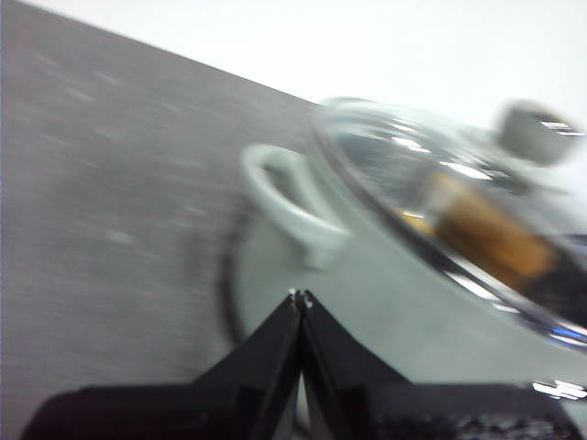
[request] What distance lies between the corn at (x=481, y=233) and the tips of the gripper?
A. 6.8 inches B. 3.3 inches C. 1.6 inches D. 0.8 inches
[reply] A.
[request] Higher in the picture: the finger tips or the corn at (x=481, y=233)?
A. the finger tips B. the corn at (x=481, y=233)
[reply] B.
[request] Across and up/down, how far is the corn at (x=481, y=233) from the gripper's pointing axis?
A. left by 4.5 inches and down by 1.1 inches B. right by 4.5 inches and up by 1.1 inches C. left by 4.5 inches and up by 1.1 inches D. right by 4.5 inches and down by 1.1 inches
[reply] D.
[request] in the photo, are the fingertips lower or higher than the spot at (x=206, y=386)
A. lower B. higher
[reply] B.
